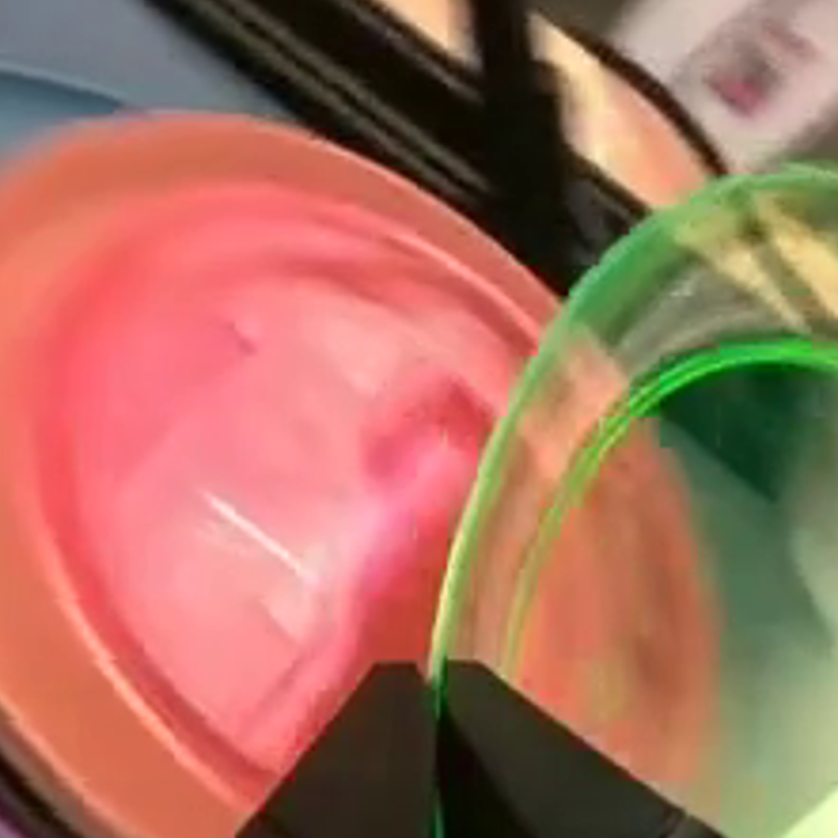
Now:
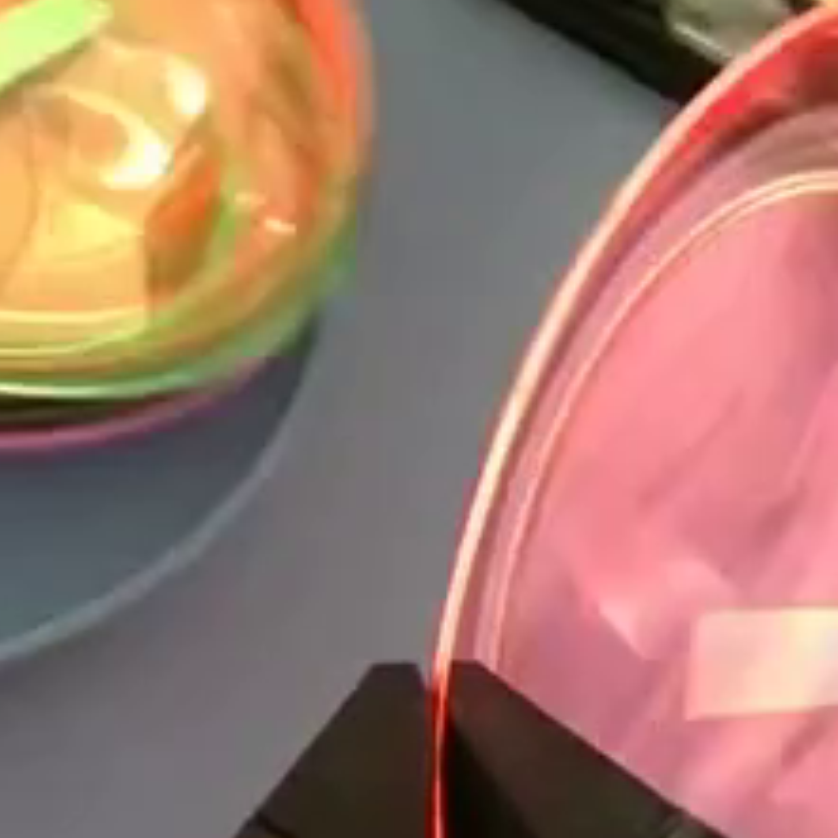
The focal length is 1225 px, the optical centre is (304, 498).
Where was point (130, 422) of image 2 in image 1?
out of view
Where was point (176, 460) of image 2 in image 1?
out of view
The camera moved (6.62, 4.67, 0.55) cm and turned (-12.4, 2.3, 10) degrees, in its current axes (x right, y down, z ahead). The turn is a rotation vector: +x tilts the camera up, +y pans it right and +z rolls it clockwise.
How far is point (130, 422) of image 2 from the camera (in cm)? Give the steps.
Match in image 1: out of view, so can't triangulate
Depth ≈ 22.2 cm
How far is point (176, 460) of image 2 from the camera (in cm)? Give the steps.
Match in image 1: out of view, so can't triangulate
Depth ≈ 24.1 cm
